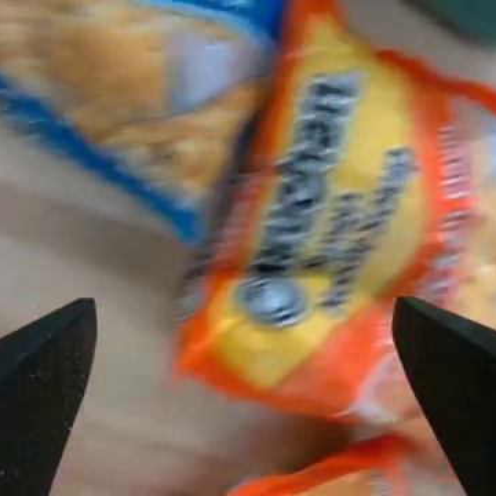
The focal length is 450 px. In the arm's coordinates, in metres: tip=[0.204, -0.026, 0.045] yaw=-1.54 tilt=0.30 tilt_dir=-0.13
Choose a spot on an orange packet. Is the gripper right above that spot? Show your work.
Orange packet: at (354, 234)
Where the gripper would land: (241, 299)
Error right in the image ≈ 0.036 m
Error up in the image ≈ 0.021 m
Image right, in the arm's axes = (cos(yaw), sin(yaw)) = (cos(-1.54), sin(-1.54)) = (0.031, -1.000)
Image up, in the arm's axes = (-sin(yaw), cos(yaw)) = (1.000, 0.031)
Move = error right * image right + error up * image up = 0.036 * (0.031, -1.000) + 0.021 * (1.000, 0.031) = (0.022, -0.035) m
Goal = tip + move = (0.204, -0.026) + (0.022, -0.035) = (0.226, -0.061) m
Distance to move = sqrt(0.022^2 + (-0.035)^2) = 0.041 m
Lined up (within 0.02 m)? 0.041 >= 0.02, so no
